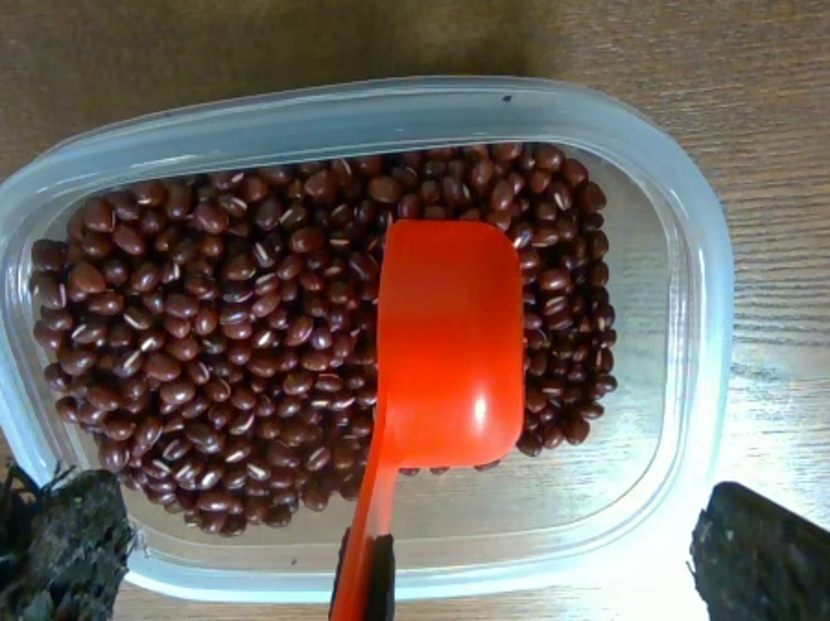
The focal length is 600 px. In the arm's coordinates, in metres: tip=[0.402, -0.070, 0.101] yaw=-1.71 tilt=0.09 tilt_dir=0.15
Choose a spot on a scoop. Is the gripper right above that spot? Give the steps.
Scoop: at (450, 282)
Spot straight below the gripper: (423, 407)
Gap right in the picture ≈ 0.005 m
Gap up in the picture ≈ 0.024 m
Picture right, in the arm's axes = (cos(yaw), sin(yaw)) = (cos(-1.71), sin(-1.71)) = (-0.139, -0.990)
Picture up, in the arm's axes = (-sin(yaw), cos(yaw)) = (0.990, -0.139)
Move = gap right × picture right + gap up × picture up = 0.005 × (-0.139, -0.990) + 0.024 × (0.990, -0.139) = (0.023, -0.008) m
Target = tip + move = (0.402, -0.070) + (0.023, -0.008) = (0.425, -0.078) m
Length of the move = √(0.023² + (-0.008)²) = 0.024 m
Lined up (within 0.02 m)? 0.024 ≥ 0.02, so no
